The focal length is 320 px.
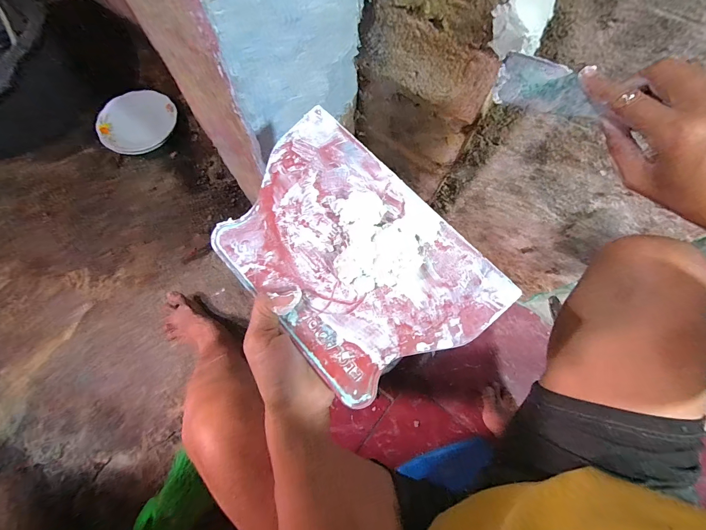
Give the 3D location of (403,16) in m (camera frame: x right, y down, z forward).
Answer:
(0.052, -0.258, 0.334)

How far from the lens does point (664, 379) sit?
33.7cm

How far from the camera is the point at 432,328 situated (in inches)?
8.82

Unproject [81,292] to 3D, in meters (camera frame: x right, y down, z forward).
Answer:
(-0.608, 0.062, 0.719)

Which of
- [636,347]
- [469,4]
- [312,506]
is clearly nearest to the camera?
[312,506]

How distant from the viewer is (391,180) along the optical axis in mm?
245

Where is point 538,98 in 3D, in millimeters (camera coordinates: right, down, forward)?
(164, -147, 284)

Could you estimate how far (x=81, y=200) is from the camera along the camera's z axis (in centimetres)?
84.3

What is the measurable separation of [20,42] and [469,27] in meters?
1.15

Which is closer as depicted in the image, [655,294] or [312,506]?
[312,506]

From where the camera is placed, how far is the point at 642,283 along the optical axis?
1.118 ft

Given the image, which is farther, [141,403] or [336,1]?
[141,403]

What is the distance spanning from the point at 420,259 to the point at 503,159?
315mm

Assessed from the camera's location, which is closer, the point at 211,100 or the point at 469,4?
the point at 469,4

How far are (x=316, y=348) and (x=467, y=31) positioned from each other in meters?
0.32

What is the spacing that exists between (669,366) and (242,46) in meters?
0.52

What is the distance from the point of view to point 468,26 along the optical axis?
0.981 ft

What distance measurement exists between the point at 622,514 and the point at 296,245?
0.31 metres

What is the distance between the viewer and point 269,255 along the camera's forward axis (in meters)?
0.25

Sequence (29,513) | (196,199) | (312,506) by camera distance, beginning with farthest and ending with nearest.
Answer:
1. (196,199)
2. (29,513)
3. (312,506)

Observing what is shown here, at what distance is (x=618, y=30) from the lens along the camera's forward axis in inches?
10.78

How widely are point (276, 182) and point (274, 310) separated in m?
0.10

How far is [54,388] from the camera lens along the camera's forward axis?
639 mm
